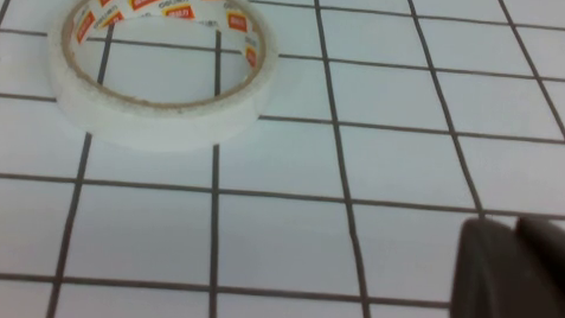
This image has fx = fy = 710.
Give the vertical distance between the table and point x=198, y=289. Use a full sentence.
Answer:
Point x=198, y=289 is 0.0 centimetres above the table.
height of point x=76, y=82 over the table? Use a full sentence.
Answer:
Point x=76, y=82 is 1.9 centimetres above the table.
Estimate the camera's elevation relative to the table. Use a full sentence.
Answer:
The camera is 20.7 centimetres above the table.
